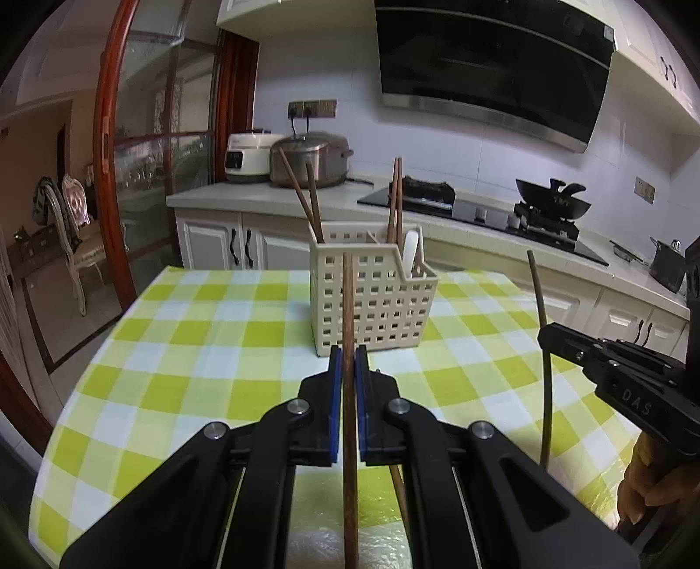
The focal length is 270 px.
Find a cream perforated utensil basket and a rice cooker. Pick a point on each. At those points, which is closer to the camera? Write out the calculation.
Cream perforated utensil basket: pixel (392, 301), depth ~ 30.4 cm
Rice cooker: pixel (246, 163), depth ~ 96.6 cm
Comparison: 30.4 < 96.6
Answer: cream perforated utensil basket
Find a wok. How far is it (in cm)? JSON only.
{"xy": [555, 204], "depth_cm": 62.1}
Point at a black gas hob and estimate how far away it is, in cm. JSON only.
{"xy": [560, 236], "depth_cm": 67.1}
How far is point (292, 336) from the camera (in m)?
0.358
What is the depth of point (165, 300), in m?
0.399
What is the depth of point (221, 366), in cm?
29.2
